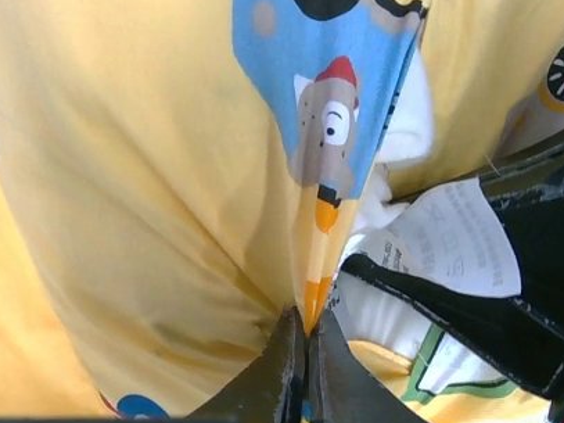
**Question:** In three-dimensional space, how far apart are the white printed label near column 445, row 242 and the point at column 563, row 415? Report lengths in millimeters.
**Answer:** 55 mm

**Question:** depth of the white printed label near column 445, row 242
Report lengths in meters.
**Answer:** 0.135 m

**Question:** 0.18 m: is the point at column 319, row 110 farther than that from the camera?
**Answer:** No

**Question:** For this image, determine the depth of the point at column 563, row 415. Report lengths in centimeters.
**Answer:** 13.3 cm

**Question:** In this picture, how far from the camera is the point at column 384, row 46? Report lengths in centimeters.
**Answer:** 13.0 cm

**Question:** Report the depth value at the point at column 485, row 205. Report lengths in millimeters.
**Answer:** 132 mm

